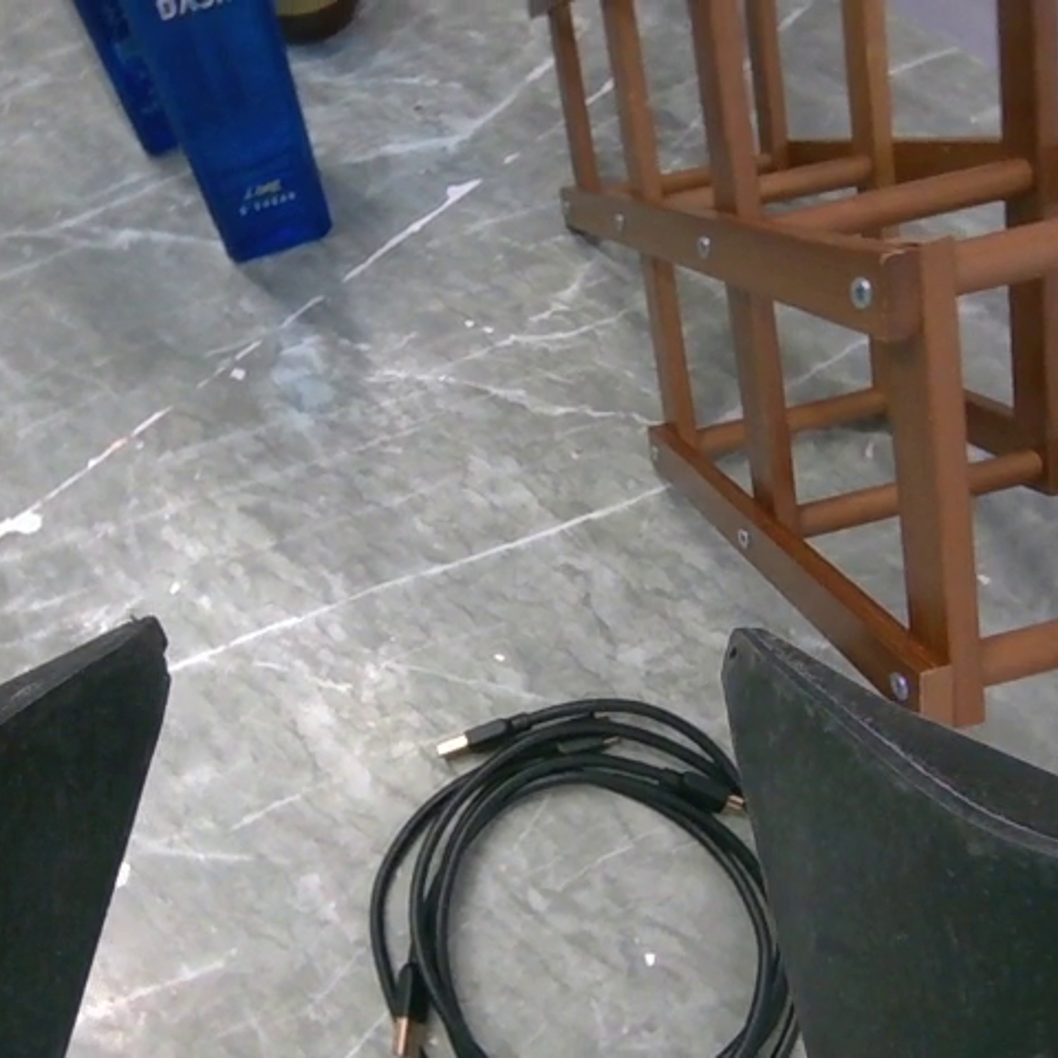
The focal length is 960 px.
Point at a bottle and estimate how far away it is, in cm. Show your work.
Location: (256, 144)
Endpoints: (178, 134), (297, 94)
Apparent size = sqrt((297 - 178)^2 + (134 - 94)^2) = 126 px
Real size ≈ 5.8 cm
Distance = focal length * real size / apparent size = 960 * 5.8 / 126 = 44.2 cm
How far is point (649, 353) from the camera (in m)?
0.484
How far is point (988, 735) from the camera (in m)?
0.396
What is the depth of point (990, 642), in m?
0.250
